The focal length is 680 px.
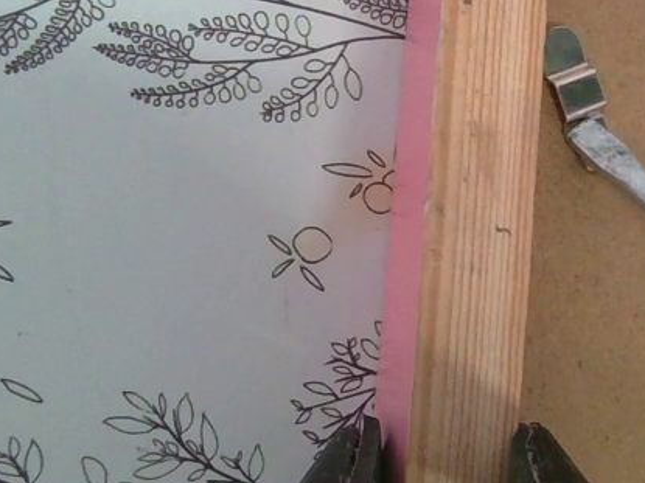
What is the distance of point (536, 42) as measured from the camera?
0.09 metres

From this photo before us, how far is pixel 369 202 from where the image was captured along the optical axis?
0.346ft

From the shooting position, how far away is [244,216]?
0.337 ft

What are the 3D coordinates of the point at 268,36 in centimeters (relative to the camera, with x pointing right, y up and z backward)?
(-0.8, 3.1, -10.4)

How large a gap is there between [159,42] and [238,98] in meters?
0.01

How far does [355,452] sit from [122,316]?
39 millimetres

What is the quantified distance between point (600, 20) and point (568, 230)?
36mm

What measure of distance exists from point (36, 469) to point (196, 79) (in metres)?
0.06

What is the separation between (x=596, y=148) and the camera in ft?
0.33

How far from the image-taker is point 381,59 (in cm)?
10.6

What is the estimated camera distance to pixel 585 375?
10.4 cm

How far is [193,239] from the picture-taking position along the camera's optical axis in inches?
4.00

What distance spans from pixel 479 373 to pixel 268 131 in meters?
0.05

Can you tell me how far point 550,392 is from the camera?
0.10 meters

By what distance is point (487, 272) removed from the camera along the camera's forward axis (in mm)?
87

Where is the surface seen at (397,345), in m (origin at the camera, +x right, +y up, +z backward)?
(0.011, -0.015, -0.095)

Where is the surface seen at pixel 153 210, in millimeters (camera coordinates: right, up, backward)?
(-24, 5, -101)

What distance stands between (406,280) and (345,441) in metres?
0.02
